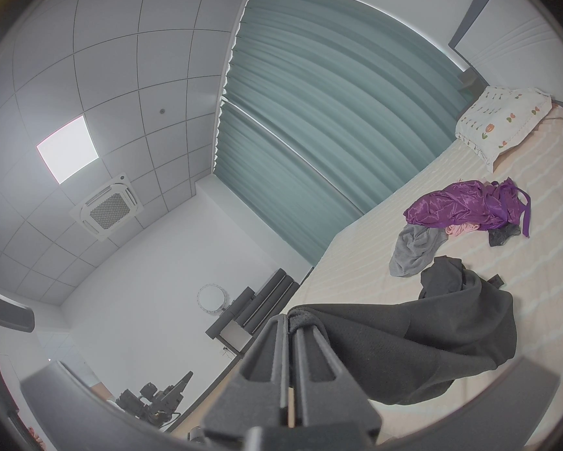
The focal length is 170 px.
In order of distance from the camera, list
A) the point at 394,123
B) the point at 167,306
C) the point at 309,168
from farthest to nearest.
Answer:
1. the point at 167,306
2. the point at 309,168
3. the point at 394,123

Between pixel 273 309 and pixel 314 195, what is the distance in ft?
6.36

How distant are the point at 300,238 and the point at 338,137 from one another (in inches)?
69.54

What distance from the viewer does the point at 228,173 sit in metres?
3.08

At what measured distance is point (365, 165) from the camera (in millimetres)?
1538

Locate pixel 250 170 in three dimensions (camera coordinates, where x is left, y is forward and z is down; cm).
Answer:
(51.2, 266.3, -88.9)

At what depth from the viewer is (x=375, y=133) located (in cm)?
129.7

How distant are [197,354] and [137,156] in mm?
3082

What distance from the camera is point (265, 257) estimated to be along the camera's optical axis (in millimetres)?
3077

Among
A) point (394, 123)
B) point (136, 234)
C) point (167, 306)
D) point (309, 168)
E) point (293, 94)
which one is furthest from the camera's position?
point (136, 234)

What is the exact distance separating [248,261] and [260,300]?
2.594ft

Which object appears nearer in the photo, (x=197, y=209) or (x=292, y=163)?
(x=292, y=163)

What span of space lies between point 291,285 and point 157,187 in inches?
113.53

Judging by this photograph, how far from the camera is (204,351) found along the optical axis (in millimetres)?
2225

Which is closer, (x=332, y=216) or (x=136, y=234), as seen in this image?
(x=332, y=216)

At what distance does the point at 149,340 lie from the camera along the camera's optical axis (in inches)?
79.52

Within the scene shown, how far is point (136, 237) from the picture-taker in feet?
8.62

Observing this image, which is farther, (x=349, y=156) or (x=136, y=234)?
(x=136, y=234)

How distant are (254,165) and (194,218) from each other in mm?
1676

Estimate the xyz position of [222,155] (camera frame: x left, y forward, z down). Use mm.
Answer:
(1075, 2859, -1277)

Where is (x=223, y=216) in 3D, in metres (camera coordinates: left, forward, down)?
(1.105, 3.142, -0.170)

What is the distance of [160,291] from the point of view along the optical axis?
7.972 feet

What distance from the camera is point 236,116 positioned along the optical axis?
213.3cm
